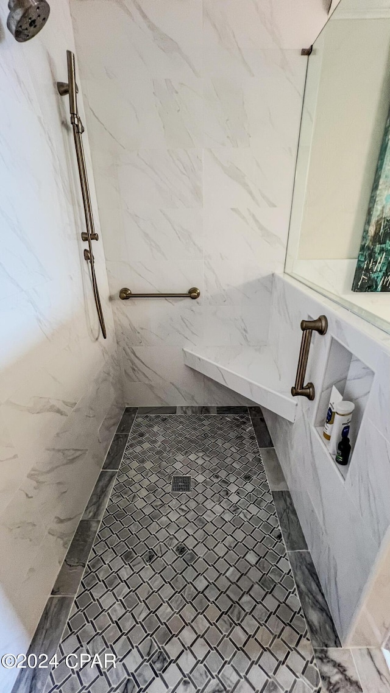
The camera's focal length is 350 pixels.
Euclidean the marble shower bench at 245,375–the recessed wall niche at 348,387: 64.1 centimeters
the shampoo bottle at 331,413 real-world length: 17.5 centimeters
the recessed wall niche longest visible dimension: 40.6 centimeters
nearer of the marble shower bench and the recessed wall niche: the recessed wall niche
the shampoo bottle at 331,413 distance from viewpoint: 112.6 centimeters
